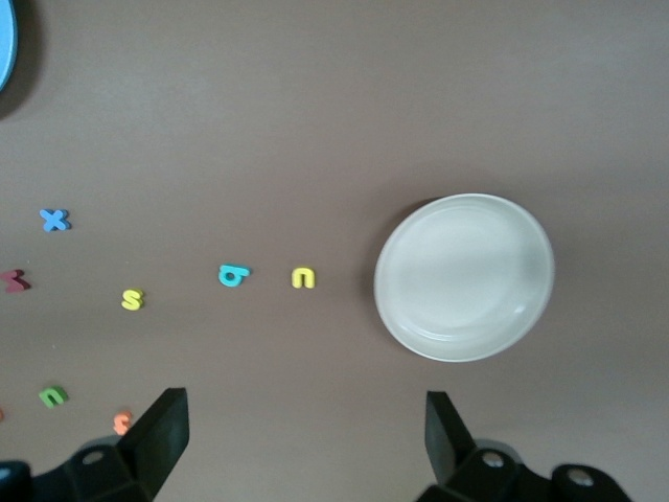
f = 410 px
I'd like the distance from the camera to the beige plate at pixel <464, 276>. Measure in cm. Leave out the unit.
46.7
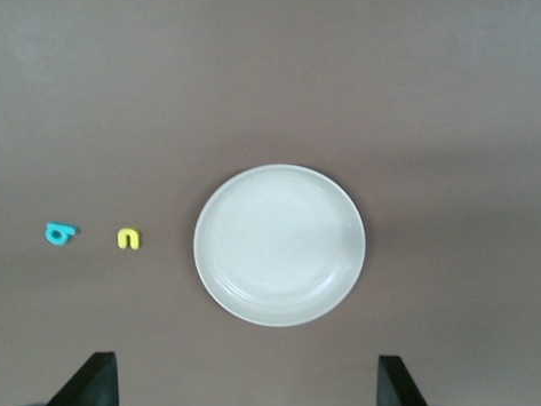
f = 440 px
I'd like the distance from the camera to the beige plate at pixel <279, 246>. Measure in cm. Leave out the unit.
53.3
